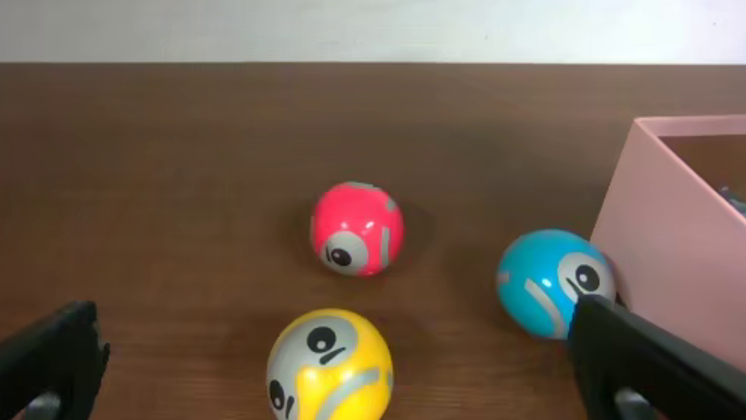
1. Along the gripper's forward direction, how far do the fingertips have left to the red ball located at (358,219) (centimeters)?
about 17.3 centimeters
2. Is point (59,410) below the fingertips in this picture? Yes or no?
yes
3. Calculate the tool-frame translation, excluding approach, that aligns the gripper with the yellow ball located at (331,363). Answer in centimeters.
left by 0.4 centimeters, down by 9.6 centimeters
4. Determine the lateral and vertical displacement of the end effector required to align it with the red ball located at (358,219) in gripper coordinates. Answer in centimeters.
right by 1.0 centimeters, down by 9.3 centimeters
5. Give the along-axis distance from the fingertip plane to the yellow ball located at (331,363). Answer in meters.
about 0.073 meters
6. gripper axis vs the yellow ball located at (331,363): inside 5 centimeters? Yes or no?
no
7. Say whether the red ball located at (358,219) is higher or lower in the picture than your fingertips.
higher
